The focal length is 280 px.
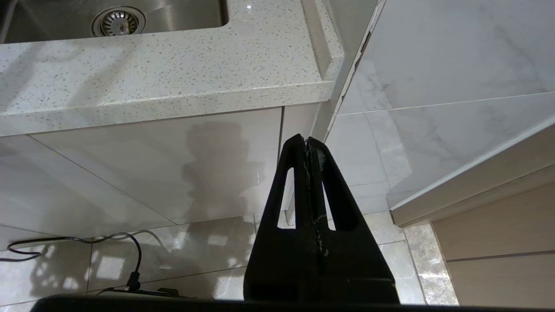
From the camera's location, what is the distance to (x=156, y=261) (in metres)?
0.96

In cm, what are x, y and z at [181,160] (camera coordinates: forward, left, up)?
(47.0, 16.7, -0.6)

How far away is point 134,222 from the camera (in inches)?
33.92

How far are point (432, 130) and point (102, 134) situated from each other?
0.46 meters

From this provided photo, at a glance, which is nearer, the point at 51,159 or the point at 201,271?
the point at 51,159

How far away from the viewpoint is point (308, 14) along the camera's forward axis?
30.8 centimetres

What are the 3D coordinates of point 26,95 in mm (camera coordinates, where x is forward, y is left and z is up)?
(280, 261, 63)

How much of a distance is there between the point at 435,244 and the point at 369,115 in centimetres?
83.5

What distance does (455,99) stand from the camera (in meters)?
0.33

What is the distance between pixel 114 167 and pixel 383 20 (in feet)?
1.51

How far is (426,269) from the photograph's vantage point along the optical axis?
935 mm

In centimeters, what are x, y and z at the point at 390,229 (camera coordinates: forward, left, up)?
(96.8, -39.0, -25.5)

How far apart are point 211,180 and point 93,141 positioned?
10.12 inches

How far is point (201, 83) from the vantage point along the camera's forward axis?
0.941 feet

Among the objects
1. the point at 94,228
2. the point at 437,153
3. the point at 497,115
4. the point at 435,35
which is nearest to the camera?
the point at 435,35

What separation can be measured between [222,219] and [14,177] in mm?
618

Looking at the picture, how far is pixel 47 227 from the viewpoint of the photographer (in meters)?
0.78

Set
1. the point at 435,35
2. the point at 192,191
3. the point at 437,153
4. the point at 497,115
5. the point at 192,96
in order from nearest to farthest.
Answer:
the point at 435,35
the point at 192,96
the point at 497,115
the point at 437,153
the point at 192,191

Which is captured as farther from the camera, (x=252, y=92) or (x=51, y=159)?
(x=51, y=159)

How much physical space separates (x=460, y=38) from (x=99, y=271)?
1187mm

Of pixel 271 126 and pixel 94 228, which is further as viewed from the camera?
pixel 94 228

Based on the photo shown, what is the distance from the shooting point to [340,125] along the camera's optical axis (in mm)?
346

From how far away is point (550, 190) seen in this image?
0.56 meters
